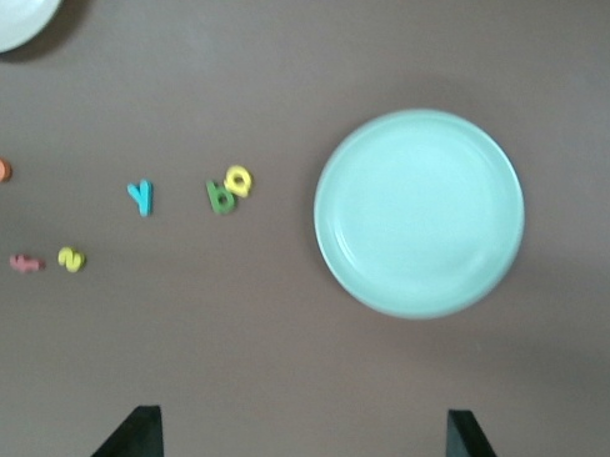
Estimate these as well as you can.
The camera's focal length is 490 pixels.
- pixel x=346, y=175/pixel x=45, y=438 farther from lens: pixel x=45, y=438
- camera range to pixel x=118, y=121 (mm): 511
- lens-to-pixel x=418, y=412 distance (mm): 518
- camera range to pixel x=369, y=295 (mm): 485
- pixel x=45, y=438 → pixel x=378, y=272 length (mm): 454
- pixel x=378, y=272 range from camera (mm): 487
